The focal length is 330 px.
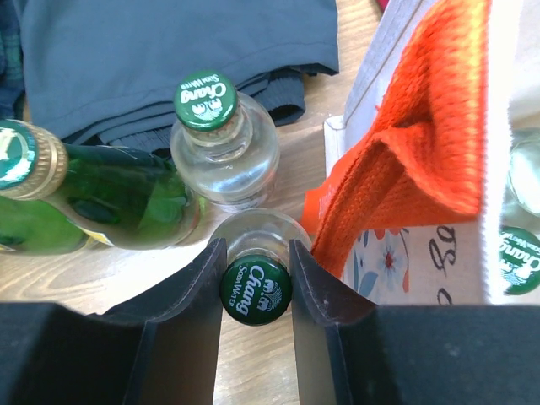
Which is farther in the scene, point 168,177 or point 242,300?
point 168,177

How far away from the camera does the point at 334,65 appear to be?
275 millimetres

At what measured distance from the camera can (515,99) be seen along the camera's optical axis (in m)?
0.17

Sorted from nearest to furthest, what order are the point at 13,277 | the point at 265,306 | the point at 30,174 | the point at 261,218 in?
the point at 265,306, the point at 30,174, the point at 261,218, the point at 13,277

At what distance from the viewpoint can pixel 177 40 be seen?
29.0 centimetres

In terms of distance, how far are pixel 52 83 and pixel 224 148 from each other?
22.5 cm

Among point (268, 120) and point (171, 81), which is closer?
point (268, 120)

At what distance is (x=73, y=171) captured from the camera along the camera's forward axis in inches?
5.32

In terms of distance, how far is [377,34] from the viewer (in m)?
0.17

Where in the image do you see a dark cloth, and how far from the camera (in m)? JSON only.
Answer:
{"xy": [169, 51], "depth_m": 0.289}

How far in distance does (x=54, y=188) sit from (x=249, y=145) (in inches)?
3.44

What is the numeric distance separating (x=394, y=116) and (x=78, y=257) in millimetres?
309

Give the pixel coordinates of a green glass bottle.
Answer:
(84, 198)

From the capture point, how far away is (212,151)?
0.525ft

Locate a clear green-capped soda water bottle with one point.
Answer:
(256, 289)

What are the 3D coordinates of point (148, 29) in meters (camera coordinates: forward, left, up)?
(0.294, 0.111, 0.159)

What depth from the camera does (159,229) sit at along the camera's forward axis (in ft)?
0.72

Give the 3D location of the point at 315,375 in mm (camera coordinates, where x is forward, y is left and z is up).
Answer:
(30, -4, -16)

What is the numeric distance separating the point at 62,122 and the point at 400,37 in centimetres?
27.0

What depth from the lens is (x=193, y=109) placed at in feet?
0.44
